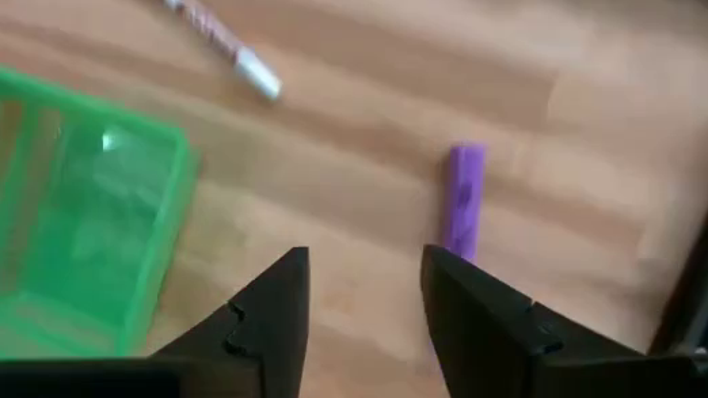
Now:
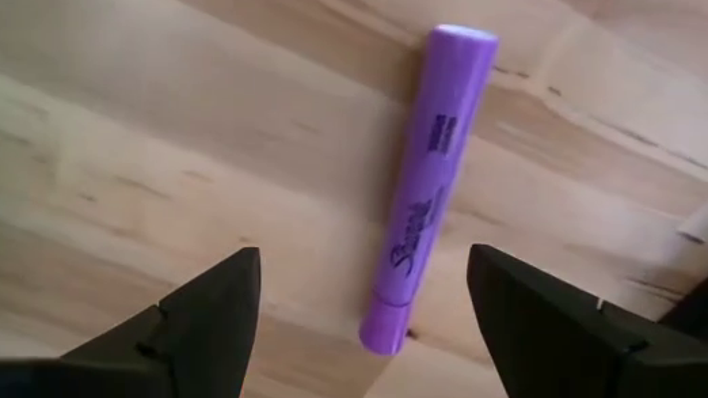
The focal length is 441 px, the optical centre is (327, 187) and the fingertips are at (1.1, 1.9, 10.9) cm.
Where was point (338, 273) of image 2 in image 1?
[416, 308]
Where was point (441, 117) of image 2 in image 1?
[461, 190]
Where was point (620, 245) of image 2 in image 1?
[603, 272]
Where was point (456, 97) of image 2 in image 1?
[469, 176]
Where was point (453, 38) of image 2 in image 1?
[462, 146]
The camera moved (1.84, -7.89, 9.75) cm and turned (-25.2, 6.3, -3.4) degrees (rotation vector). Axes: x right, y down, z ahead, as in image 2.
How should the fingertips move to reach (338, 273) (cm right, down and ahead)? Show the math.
Same point in image 1: (416, 308)
Lens distortion: small
Without the rotation = (416, 308) rotated by (25.2, -6.3, 3.4) degrees = (363, 113)
Disparity in y = 113 - 273 = -160 px
Pixels from centre = 113 - 187 = -74 px
Depth = (focal length · move down - pixels from centre · move ahead) / disparity = (441 · (-7.89) - (-74) · 9.75) / (-160) = (-3479.49 - (-721.5)) / (-160) = -2757.99 / (-160) = 17.2 cm
Right of the camera = (x - centre x) · depth / focal length = (338 - 327) · 17.2 / 441 = 0.4 cm
Down from the camera = (y - centre y) · depth / focal length = (273 - 187) · 17.2 / 441 = 3.4 cm
From the fingertips = (right, down, depth) - fingertips = (0.4, 3.4, 17.2) - (1.1, 1.9, 10.9) = (-0.7, 1.5, 6.3) cm
Would closing now pinch that exact spot? no
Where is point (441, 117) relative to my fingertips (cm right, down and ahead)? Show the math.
Same point in image 1: (461, 190)
Lens distortion: small
Without the rotation = (461, 190) rotated by (25.2, -6.3, 3.4) degrees = (425, -6)
Disparity in y = -6 - 117 = -123 px
Pixels from centre = -6 - 187 = -193 px
Depth = (focal length · move down - pixels from centre · move ahead) / disparity = (441 · (-7.89) - (-193) · 9.75) / (-123) = (-3479.49 - (-1881.75)) / (-123) = -1597.74 / (-123) = 13.0 cm
Right of the camera = (x - centre x) · depth / focal length = (441 - 327) · 13.0 / 441 = 3.4 cm
Down from the camera = (y - centre y) · depth / focal length = (117 - 187) · 13.0 / 441 = -2.1 cm
From the fingertips = (right, down, depth) - fingertips = (3.4, -2.1, 13.0) - (1.1, 1.9, 10.9) = (2.3, -4.0, 2.1) cm
Would closing now pinch that exact spot? no
